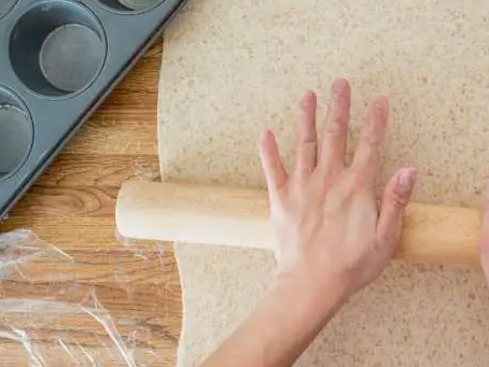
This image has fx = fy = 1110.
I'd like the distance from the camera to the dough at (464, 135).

Maybe 81.6 cm.

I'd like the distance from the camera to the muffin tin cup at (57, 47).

Maybe 84.9 cm.

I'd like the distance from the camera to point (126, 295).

Maybe 83.5 cm.

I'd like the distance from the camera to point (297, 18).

Maybe 83.9 cm.

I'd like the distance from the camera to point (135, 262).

Maybe 83.7 cm.

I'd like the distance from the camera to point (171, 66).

Maybe 84.4 cm.

